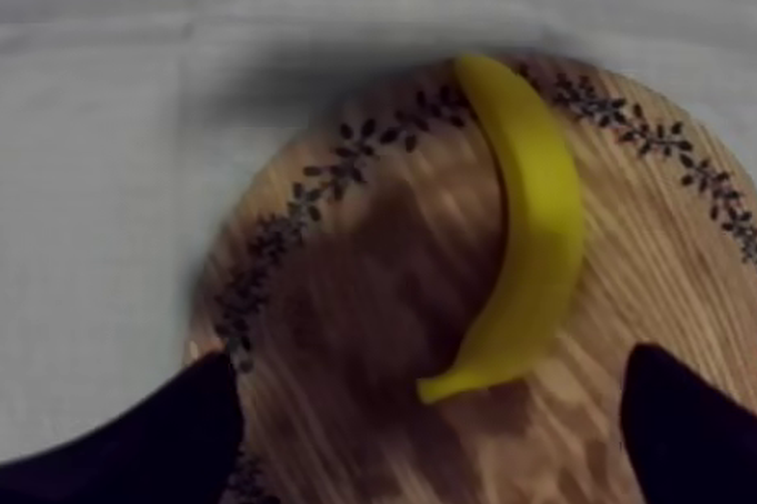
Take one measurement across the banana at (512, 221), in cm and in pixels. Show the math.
Real size ≈ 12.5 cm
Endpoints: (494, 385), (528, 83)
Size in the image = sqrt((528 - 494)^2 + (385 - 83)^2) = 304 px
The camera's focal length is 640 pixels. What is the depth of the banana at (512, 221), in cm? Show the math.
Depth = focal length * real size / size in the image = 640 * 12.5 / 304 = 26.3 cm
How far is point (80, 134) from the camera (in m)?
0.250
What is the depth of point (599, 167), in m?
0.288
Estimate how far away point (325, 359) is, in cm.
26.4
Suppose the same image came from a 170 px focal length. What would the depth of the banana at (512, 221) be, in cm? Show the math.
Depth = focal length * real size / size in the image = 170 * 12.5 / 304 = 7.0 cm
